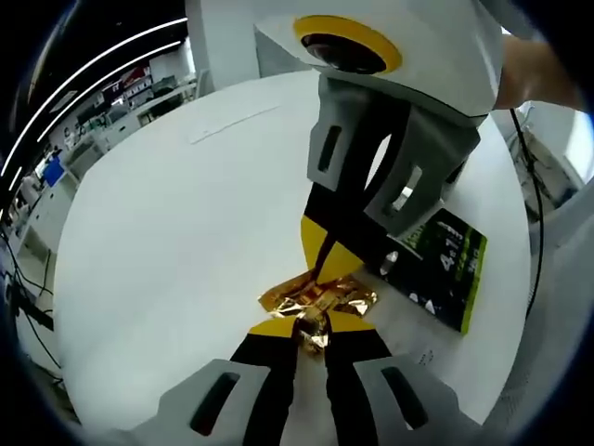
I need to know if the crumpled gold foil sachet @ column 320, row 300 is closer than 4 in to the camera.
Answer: No
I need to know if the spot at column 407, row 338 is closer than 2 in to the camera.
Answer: No
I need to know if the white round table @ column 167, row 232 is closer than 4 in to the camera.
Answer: No
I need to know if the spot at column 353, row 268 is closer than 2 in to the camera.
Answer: No
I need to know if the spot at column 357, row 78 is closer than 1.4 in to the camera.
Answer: No
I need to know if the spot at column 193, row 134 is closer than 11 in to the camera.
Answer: No
